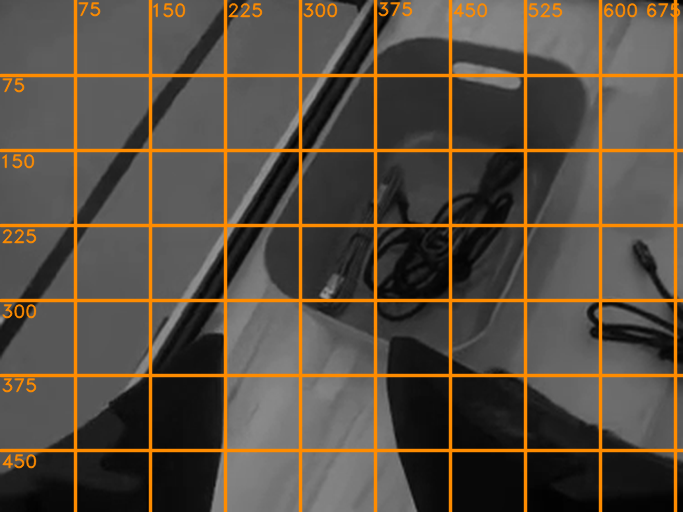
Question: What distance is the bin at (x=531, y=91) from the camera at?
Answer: about 1.8 ft

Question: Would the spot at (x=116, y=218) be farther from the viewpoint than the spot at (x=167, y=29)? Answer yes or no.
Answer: no

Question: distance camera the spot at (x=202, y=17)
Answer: about 6.7 ft

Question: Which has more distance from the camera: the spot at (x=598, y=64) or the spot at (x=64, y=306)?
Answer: the spot at (x=64, y=306)

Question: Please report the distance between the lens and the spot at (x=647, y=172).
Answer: about 1.9 ft

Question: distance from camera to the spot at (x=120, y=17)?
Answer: about 7.1 ft

